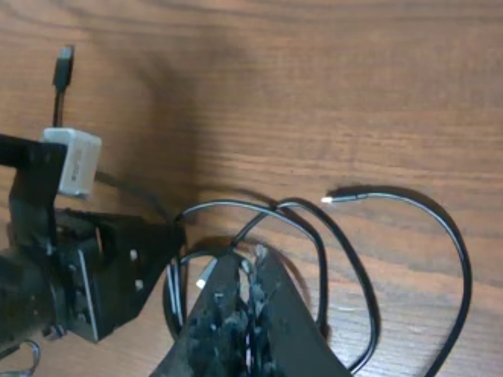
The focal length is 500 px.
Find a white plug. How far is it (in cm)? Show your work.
Position in the image: (84, 143)
Edge pixels: (61, 192), (74, 129)
Span in pixels = √((74 - 61)² + (192 - 129)²) = 64 px
Actual span ≈ 4.0 cm
Distance = focal length × actual span / span in pixels = 500 × 4.0 / 64 = 31.2 cm
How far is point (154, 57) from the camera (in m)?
0.45
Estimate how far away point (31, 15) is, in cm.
52.8
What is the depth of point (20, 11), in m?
0.54
